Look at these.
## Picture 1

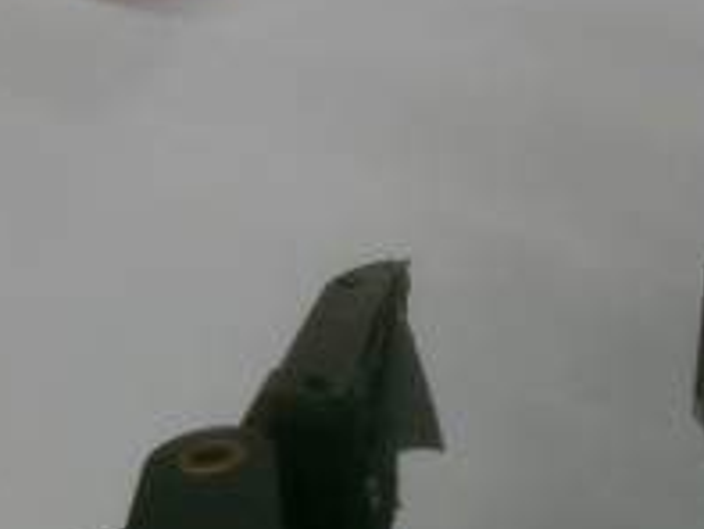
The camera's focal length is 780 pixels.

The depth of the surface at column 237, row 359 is 17.6 centimetres.
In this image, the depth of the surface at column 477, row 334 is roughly 16.2 centimetres.
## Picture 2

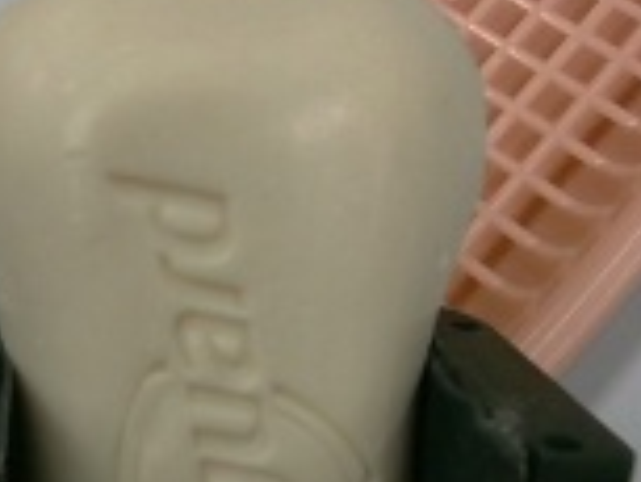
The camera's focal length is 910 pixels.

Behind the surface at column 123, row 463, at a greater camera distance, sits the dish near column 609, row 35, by 10.7 centimetres.
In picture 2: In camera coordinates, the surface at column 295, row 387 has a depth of 8.0 centimetres.
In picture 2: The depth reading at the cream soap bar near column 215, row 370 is 7.9 centimetres.
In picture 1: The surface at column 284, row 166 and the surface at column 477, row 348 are 6.5 centimetres apart.
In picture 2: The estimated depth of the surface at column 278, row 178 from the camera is 7.7 centimetres.
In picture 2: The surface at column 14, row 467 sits 8.2 centimetres from the camera.
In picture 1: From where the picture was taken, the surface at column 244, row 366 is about 17.5 centimetres away.
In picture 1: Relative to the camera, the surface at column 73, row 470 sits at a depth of 17.8 centimetres.
